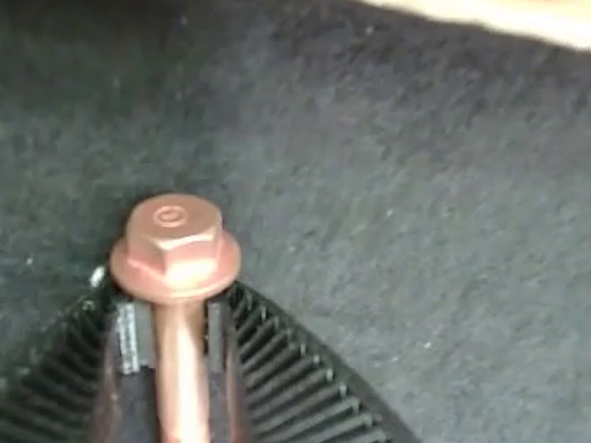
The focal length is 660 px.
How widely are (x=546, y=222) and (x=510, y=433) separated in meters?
0.05

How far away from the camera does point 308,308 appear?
4.71 inches

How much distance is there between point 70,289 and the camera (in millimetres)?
109

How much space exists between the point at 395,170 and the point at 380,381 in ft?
0.14

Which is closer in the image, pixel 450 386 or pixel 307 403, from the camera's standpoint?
pixel 307 403

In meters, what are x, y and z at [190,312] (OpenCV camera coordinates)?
(-0.017, 0.015, 0.107)

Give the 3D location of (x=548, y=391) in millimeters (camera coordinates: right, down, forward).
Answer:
(49, 34, 137)

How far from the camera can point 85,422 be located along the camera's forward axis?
8.7 cm

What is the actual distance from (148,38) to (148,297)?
0.04 m

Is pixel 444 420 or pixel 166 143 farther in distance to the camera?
pixel 444 420

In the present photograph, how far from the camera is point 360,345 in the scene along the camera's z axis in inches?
4.92

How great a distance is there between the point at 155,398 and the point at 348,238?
0.05 meters

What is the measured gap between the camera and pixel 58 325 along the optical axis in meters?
0.10

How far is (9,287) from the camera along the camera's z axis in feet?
0.35

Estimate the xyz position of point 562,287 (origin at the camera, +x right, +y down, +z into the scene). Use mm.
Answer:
(49, 12, 127)

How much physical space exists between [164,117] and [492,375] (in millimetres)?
81

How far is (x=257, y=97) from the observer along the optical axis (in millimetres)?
101

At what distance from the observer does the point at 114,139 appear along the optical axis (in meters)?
0.10

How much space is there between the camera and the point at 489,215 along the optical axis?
0.12 m

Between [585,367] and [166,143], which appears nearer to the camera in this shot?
[166,143]
